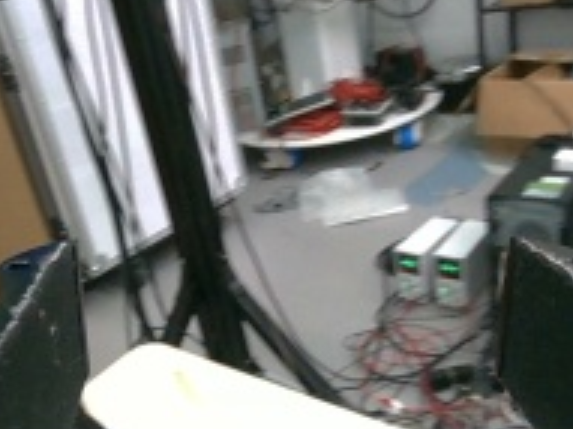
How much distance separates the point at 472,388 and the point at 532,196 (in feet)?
1.42

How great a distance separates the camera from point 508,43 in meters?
3.23

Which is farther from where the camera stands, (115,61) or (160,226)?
(160,226)

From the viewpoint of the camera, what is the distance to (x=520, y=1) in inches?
117.80

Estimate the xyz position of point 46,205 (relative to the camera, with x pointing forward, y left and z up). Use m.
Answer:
(1.896, 0.722, 0.027)

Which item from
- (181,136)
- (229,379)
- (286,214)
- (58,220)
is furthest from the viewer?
(286,214)

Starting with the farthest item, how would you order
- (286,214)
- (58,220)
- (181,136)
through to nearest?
1. (286,214)
2. (58,220)
3. (181,136)

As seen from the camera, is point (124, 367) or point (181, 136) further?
point (181, 136)

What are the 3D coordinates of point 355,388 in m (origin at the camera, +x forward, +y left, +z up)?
(1.513, -0.155, -0.405)

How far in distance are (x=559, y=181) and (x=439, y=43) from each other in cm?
203.3

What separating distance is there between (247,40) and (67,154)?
4.619 ft

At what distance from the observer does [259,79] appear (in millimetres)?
3029

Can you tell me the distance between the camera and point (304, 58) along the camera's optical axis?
120.44 inches

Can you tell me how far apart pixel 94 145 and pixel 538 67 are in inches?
82.45

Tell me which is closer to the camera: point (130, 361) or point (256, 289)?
point (130, 361)

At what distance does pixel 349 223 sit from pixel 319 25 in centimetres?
107.4

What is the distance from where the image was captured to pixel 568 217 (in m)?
1.44

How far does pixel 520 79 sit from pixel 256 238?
1.12 meters

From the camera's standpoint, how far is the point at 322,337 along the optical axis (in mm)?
1745

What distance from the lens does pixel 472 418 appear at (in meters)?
1.36

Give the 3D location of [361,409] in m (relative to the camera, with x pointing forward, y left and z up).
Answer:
(1.446, -0.162, -0.434)

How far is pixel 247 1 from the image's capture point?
304.0 centimetres

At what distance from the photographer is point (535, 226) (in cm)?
145.9
